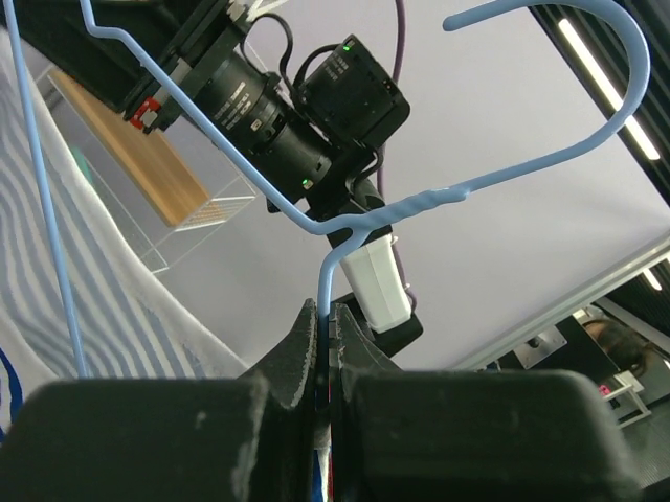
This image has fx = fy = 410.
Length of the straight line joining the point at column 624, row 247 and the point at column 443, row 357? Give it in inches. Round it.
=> Close to 16 inches.
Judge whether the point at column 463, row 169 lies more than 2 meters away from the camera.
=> no
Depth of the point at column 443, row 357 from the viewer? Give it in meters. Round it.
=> Around 0.89 meters.
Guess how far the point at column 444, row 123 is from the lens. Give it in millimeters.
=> It's about 776 millimeters away.
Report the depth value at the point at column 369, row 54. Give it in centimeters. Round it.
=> 27 centimeters, roughly.
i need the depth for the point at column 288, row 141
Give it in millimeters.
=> Approximately 290 millimeters.
